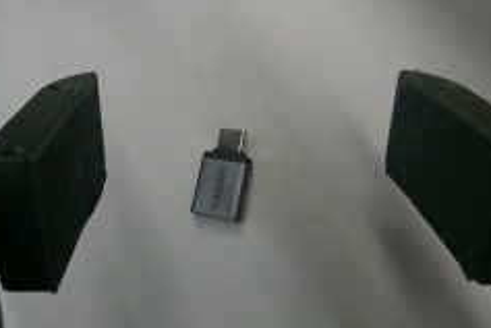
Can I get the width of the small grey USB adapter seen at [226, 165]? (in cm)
1.4cm
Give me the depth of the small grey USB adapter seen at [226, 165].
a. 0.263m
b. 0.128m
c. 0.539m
b.
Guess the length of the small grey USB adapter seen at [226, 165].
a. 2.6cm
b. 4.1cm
a.
